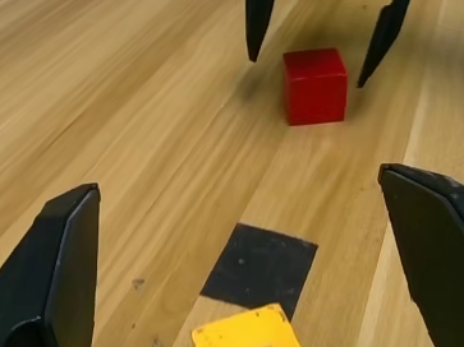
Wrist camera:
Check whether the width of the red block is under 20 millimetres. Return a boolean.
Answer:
False
